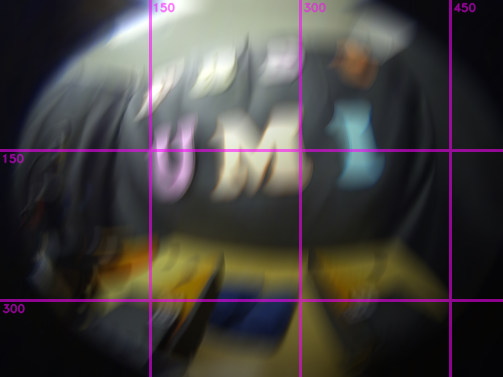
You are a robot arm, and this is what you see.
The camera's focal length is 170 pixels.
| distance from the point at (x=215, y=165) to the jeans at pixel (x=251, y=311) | 61.4 cm. |
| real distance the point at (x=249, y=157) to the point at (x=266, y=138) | 10.9 cm. |
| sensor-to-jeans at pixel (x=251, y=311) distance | 28.9 cm. |
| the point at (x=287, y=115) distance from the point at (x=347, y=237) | 60.0 cm. |
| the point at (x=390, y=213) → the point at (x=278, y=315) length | 57.7 cm. |
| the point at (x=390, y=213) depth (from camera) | 48.4 cm. |
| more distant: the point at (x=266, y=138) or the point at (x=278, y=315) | The point at (x=266, y=138). |
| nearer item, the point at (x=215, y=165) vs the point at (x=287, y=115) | The point at (x=287, y=115). |
